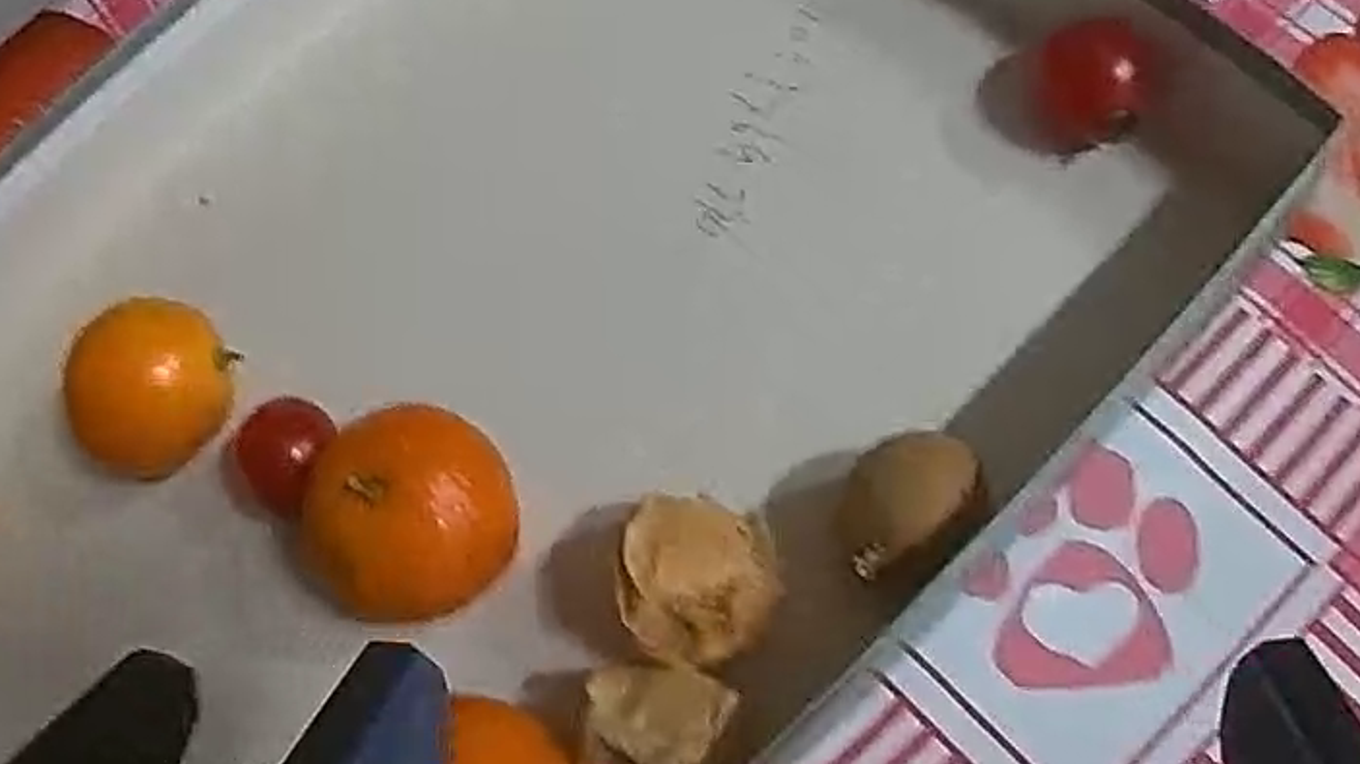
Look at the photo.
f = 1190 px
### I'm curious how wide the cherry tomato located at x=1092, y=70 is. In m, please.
About 0.024 meters

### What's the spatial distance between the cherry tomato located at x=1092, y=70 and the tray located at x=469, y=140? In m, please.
About 0.132 meters

